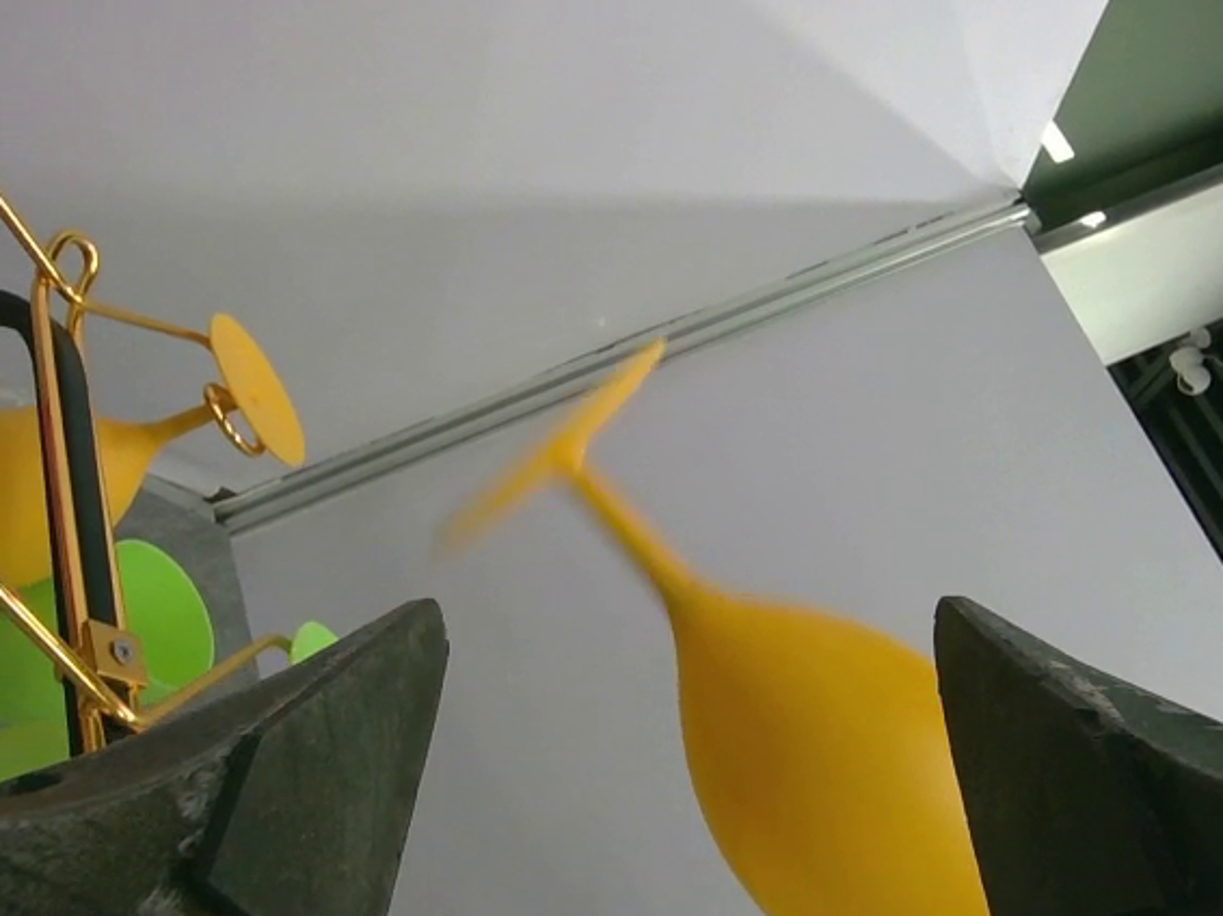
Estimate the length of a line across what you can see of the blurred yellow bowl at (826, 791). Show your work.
Actual span: about 6.1 cm
Edge pixels: (699, 796), (884, 634)
Apparent span = sqrt((884 - 699)^2 + (796 - 634)^2) = 246 px
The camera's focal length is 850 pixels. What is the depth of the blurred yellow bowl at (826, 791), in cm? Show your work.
Distance from the camera = focal length * actual span / apparent span = 850 * 6.1 / 246 = 21.1 cm
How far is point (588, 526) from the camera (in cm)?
89.4
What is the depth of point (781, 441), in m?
0.90
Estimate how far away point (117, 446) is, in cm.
36.9
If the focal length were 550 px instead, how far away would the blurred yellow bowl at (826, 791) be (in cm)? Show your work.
Distance from the camera = focal length * actual span / apparent span = 550 * 6.1 / 246 = 13.6 cm
